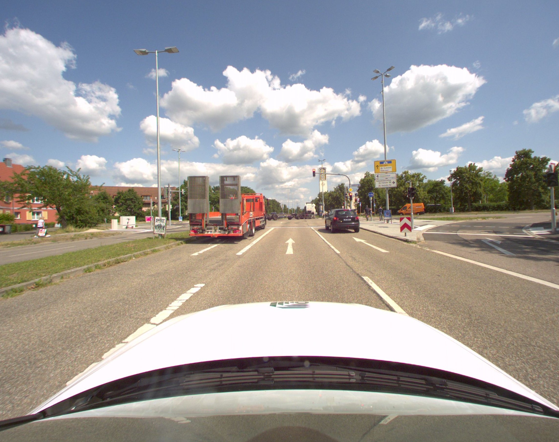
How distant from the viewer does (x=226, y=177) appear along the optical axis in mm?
11044

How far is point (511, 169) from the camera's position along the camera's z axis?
44.6 m

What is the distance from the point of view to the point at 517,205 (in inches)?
1943

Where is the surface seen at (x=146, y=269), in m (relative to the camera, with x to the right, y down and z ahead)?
(-3.59, 1.28, 6.64)

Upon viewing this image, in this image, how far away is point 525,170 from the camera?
42.2 metres

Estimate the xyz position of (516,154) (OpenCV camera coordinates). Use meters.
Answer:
(46.31, -12.70, 44.68)

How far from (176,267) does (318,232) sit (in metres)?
10.9

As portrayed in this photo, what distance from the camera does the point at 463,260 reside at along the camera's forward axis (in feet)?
22.0

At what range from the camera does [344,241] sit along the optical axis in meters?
11.4

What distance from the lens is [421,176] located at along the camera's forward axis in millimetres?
50303

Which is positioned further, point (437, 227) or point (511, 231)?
point (437, 227)

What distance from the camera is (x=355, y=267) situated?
6.22m

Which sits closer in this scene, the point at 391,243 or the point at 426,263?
the point at 426,263

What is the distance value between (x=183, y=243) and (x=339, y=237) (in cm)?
796

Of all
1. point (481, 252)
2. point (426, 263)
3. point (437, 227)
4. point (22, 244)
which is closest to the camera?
point (426, 263)

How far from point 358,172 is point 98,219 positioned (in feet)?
114

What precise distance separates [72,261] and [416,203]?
5019 cm

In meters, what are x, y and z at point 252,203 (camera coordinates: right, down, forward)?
(-2.20, -1.47, 19.70)

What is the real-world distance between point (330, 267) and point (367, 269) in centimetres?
90

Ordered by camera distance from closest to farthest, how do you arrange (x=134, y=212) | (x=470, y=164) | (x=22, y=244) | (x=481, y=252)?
(x=481, y=252)
(x=22, y=244)
(x=470, y=164)
(x=134, y=212)

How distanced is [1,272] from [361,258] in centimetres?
923

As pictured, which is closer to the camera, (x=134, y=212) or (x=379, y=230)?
(x=379, y=230)

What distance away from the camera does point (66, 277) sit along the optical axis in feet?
19.2
